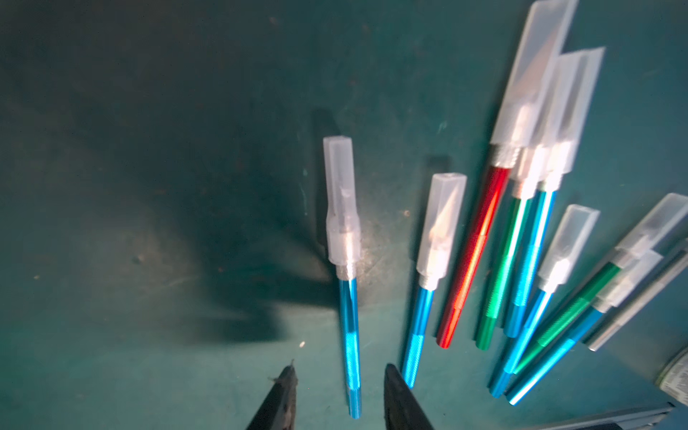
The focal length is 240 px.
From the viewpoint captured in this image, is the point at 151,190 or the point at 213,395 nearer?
the point at 151,190

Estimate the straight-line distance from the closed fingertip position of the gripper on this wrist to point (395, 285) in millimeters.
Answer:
40

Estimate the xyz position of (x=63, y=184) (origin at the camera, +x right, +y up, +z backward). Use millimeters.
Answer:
(-74, 11, -64)

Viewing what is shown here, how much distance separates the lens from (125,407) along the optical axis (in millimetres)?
99

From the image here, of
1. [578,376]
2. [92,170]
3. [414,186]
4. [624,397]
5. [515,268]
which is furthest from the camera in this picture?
[624,397]

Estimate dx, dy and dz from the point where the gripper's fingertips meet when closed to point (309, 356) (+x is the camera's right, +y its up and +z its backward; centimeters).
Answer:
(-1.5, -0.7, -2.1)

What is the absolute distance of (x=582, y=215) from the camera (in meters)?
0.121

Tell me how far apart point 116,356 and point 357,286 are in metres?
0.094

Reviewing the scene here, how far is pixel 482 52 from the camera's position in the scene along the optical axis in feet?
0.263

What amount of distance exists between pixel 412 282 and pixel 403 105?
0.073 metres

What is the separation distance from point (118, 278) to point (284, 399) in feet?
0.211

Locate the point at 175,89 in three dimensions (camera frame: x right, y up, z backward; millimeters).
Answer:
(-42, 34, -62)

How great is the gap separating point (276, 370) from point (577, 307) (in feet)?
0.645

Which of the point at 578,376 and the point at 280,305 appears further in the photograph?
the point at 578,376

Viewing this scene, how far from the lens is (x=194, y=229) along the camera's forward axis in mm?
78

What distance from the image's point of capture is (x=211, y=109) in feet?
0.216

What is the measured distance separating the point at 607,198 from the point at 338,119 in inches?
6.14

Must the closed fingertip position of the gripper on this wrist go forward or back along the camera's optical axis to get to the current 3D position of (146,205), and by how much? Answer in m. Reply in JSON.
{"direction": "back", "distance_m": 0.024}

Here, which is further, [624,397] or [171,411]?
[624,397]

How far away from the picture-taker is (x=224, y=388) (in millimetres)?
110

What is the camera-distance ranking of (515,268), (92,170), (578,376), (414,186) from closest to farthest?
(92,170), (414,186), (515,268), (578,376)

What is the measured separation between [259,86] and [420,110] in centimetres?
5.2

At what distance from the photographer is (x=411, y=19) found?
0.230 feet

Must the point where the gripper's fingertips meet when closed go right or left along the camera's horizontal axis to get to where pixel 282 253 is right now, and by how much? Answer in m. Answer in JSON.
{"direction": "left", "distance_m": 0.022}

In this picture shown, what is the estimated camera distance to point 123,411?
0.327 feet

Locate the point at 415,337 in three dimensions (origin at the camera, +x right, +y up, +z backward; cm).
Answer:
(3.8, -5.2, -12.2)

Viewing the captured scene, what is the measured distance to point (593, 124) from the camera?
10.6 cm
